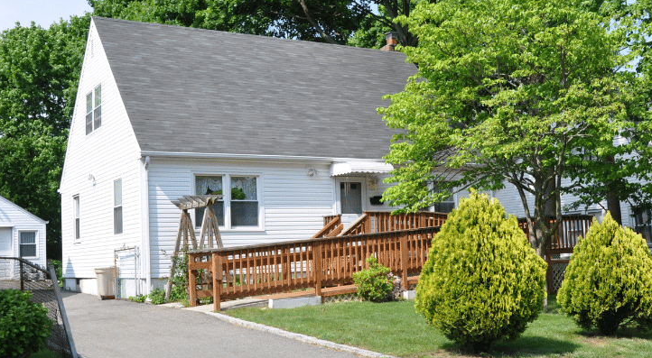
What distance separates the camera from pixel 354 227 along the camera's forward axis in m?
17.5

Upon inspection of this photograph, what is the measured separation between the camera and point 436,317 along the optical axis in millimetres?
9322

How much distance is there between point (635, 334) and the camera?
36.5 feet

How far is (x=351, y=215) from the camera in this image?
20007 millimetres

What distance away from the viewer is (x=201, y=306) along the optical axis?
1543cm

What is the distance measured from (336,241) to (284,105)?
6878 mm

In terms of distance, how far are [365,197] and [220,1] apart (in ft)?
51.2

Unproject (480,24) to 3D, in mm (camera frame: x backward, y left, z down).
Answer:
(-13951, -2955, -2946)

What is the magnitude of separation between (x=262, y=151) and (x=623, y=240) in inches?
422

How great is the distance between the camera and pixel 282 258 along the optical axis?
15.2 m

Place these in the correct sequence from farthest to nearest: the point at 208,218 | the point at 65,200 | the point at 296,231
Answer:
the point at 65,200
the point at 296,231
the point at 208,218

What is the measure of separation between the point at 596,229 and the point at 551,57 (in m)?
4.34

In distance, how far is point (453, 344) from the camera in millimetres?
10082

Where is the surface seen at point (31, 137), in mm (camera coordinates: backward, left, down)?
(-39689, 15582, -2208)

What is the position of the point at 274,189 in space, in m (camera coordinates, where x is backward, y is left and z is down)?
(-19.65, 1.34, 0.28)

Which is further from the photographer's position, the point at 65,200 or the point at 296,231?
the point at 65,200

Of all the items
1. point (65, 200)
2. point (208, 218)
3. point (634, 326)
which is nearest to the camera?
point (634, 326)

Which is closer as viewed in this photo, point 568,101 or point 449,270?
point 449,270

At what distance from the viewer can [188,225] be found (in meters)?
17.0

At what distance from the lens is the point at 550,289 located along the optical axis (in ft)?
56.3

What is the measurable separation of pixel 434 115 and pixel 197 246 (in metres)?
6.07

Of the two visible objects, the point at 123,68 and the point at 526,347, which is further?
the point at 123,68

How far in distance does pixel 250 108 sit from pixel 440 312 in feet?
41.4
